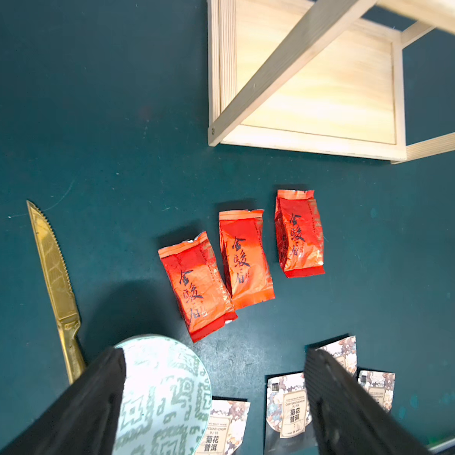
Q1. How wide is the bag seen at (300, 234), for grasping purposes?
A1. 56 mm

Q2. Estimate the camera's range to the packet seen at (188, 258).
A2. 265 mm

Q3. Can you estimate how wide the packet seen at (188, 258) actually is?
A3. 48 mm

Q4. I want to know how far the gold serrated knife is from the camera.
A4. 239 mm

Q5. Give the true size of the packet seen at (188, 258) along its longest axis.
A5. 94 mm

